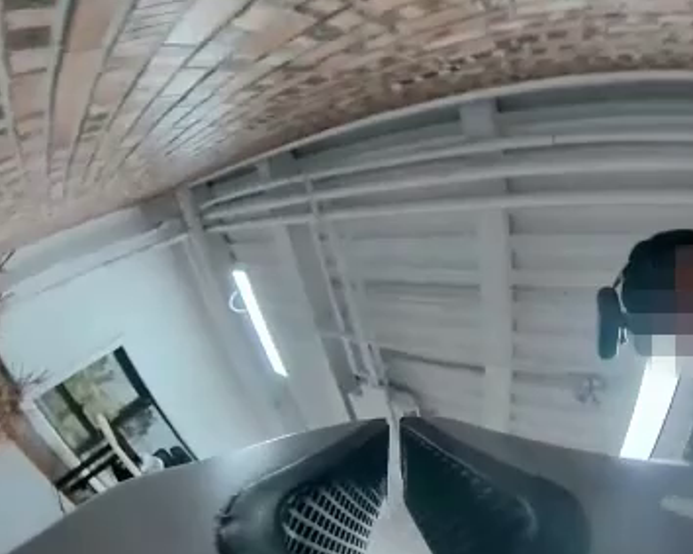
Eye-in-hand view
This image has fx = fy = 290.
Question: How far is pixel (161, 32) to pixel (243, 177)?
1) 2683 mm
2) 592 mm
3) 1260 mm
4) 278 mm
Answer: 1) 2683 mm

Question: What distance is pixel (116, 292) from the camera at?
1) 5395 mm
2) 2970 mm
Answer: 2) 2970 mm

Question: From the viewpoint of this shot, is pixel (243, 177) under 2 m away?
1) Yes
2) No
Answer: 2) No

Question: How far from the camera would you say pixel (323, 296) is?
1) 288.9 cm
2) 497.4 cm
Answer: 1) 288.9 cm

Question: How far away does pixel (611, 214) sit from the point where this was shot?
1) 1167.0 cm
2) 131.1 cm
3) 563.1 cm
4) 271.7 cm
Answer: 2) 131.1 cm

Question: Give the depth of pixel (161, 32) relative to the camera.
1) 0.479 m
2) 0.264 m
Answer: 2) 0.264 m

